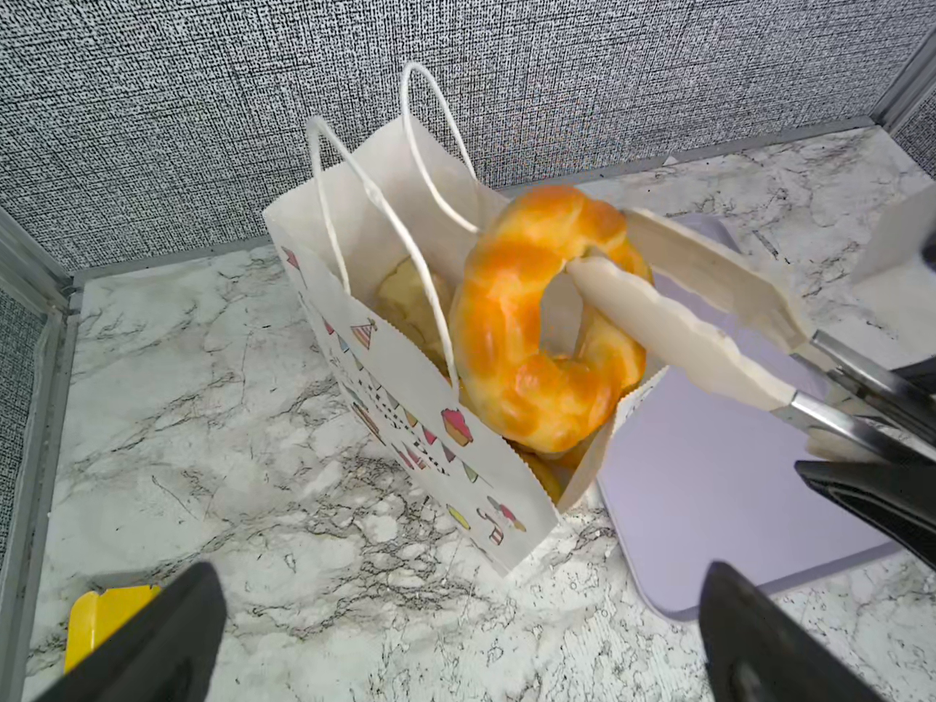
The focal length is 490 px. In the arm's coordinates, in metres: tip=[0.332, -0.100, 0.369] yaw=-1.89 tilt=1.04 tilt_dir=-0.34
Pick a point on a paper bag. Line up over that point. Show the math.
Paper bag: at (401, 408)
Spot straight below the gripper: (439, 637)
Error right in the image ≈ -0.024 m
Error up in the image ≈ 0.104 m
Image right, in the arm's axes = (cos(yaw), sin(yaw)) = (cos(-1.89), sin(-1.89)) = (-0.314, -0.949)
Image up, in the arm's axes = (-sin(yaw), cos(yaw)) = (0.949, -0.314)
Move = error right × image right + error up × image up = -0.024 × (-0.314, -0.949) + 0.104 × (0.949, -0.314) = (0.106, -0.010) m
Target = tip + move = (0.332, -0.100) + (0.106, -0.010) = (0.438, -0.110) m
Distance to move = √(0.106² + (-0.010)²) = 0.106 m
Lined up before moving (within 0.02 m)? 0.106 ≥ 0.02, so no
